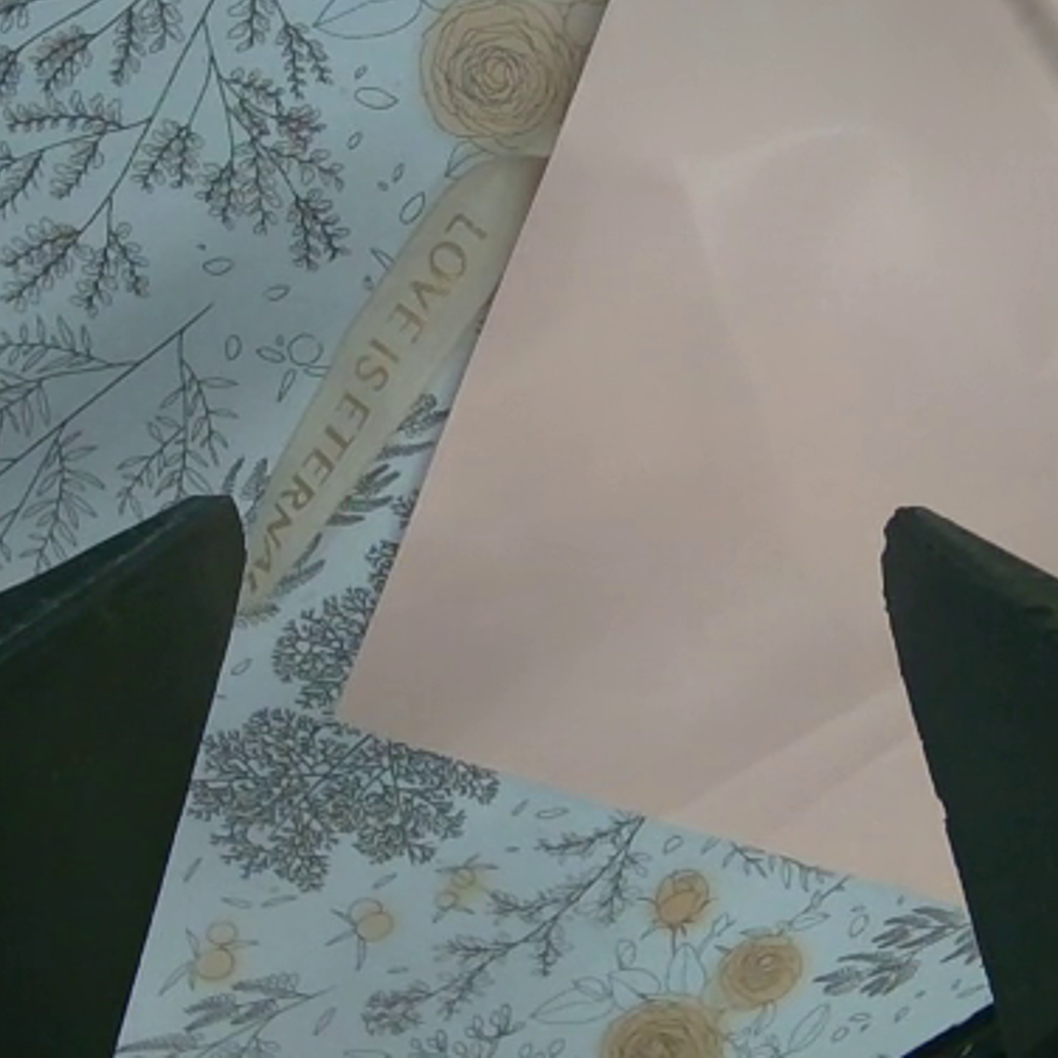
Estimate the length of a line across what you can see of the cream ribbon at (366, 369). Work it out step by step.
Physical size: about 2.4 cm
Endpoints: (337, 350), (414, 401)
Size in the image = sqrt((414 - 337)^2 + (401 - 350)^2) = 92 px
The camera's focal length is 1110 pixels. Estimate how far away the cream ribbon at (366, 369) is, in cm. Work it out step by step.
Depth = focal length * physical size / size in the image = 1110 * 2.4 / 92 = 29.0 cm
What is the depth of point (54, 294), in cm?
26.9
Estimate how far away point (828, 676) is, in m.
0.319
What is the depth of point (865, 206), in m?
0.286
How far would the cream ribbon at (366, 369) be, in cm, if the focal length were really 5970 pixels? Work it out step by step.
Depth = focal length * physical size / size in the image = 5970 * 2.4 / 92 = 155.7 cm
